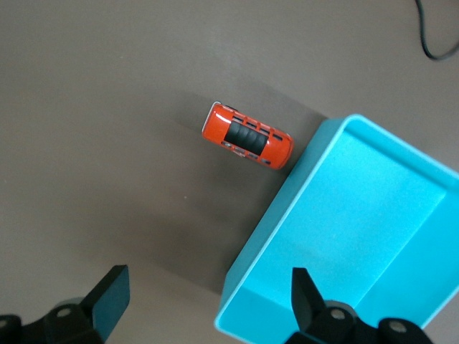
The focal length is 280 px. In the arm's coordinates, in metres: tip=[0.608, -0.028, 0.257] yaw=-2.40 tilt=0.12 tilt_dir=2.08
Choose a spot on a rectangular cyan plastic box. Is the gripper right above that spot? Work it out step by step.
Rectangular cyan plastic box: at (363, 213)
Spot straight below the gripper: (226, 173)
Offset right in the picture ≈ 0.205 m
Offset up in the picture ≈ -0.062 m
Picture right, in the arm's axes = (cos(yaw), sin(yaw)) = (cos(-2.40), sin(-2.40)) = (-0.737, -0.675)
Picture up, in the arm's axes = (-sin(yaw), cos(yaw)) = (0.675, -0.737)
Move = offset right * picture right + offset up * picture up = 0.205 * (-0.737, -0.675) + (-0.062) * (0.675, -0.737) = (-0.193, -0.093) m
Target = tip + move = (0.608, -0.028) + (-0.193, -0.093) = (0.415, -0.121) m
Length of the move = sqrt((-0.193)^2 + (-0.093)^2) = 0.214 m
Lined up (within 0.02 m)? 0.214 >= 0.02, so no
